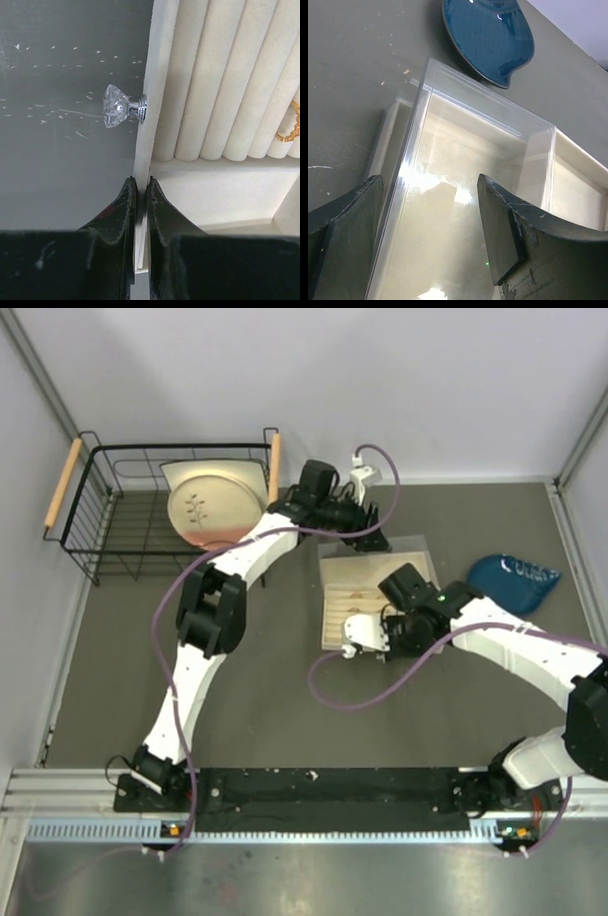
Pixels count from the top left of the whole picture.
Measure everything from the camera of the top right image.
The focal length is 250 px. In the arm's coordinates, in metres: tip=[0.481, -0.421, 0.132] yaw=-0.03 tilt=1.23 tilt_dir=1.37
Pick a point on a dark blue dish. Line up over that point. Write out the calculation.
Dark blue dish: at (487, 31)
Going straight down, the gripper lands at: (384, 200)
Gap right in the picture ≈ 0.135 m
Gap up in the picture ≈ 0.249 m
Picture right, in the arm's axes = (cos(yaw), sin(yaw)) = (cos(-0.03), sin(-0.03)) = (1.000, -0.030)
Picture up, in the arm's axes = (-sin(yaw), cos(yaw)) = (0.030, 1.000)
Move = gap right · picture right + gap up · picture up = 0.135 · (1.000, -0.030) + 0.249 · (0.030, 1.000) = (0.142, 0.245) m
New position = tip + move = (0.481, -0.421) + (0.142, 0.245) = (0.623, -0.176) m
Length of the move = √(0.142² + 0.245²) = 0.283 m
Lined up already (within 0.02 m)? 0.283 ≥ 0.02, so no
